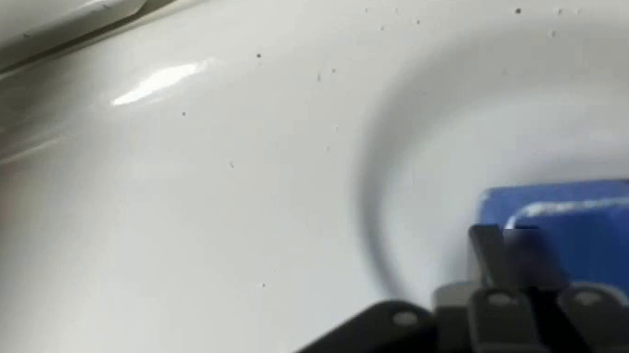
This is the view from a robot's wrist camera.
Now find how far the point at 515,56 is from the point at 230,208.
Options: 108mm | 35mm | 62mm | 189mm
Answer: 108mm
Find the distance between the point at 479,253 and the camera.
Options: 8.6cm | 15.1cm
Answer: 15.1cm
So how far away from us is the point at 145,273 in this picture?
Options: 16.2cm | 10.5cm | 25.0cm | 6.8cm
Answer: 25.0cm
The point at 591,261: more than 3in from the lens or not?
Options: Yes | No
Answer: Yes
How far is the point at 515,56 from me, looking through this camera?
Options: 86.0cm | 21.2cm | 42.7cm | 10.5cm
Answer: 21.2cm
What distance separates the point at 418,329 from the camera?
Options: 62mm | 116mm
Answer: 116mm
